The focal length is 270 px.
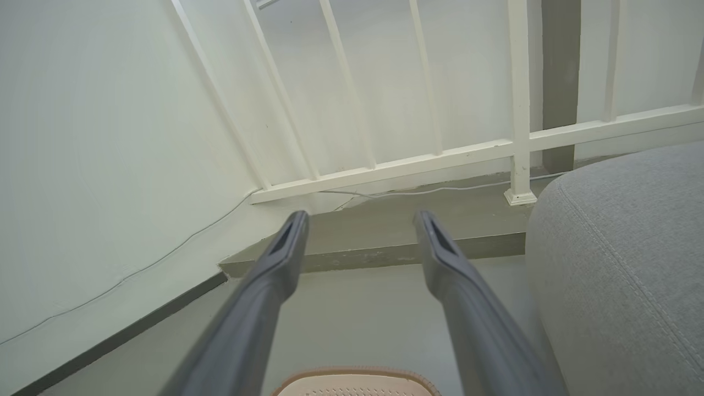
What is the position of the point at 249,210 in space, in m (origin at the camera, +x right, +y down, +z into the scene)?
(-0.369, 0.047, 0.965)

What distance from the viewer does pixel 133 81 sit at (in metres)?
0.71

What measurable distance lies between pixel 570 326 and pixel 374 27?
821 mm

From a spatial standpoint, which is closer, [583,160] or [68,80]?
[68,80]

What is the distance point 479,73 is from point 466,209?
0.40 meters

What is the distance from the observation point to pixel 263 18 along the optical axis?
0.83m

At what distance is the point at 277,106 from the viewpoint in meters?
0.91

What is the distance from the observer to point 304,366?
1.983 ft

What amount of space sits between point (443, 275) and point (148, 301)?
1106 millimetres

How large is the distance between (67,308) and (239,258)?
0.50m

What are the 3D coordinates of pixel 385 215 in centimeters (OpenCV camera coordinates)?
(11.0, 6.2, 89.8)

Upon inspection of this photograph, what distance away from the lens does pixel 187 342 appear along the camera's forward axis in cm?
77.2

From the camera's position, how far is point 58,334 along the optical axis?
2.506 feet

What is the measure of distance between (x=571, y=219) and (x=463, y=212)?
45.2 cm

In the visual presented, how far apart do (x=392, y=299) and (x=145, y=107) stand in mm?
855

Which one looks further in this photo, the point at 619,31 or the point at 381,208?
the point at 381,208

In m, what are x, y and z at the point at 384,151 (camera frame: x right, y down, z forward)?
(0.116, -0.165, 0.972)

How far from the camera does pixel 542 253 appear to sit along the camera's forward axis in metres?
0.39

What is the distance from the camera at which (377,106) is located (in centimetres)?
90.1

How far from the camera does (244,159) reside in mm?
909
